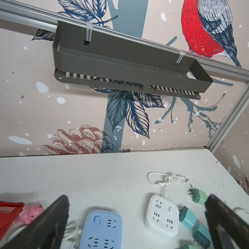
[request] What's the distance from the claw tips to the pale blue square socket block @ 102,228?
a. 24 centimeters
b. 50 centimeters
c. 17 centimeters
d. 35 centimeters
[reply] d
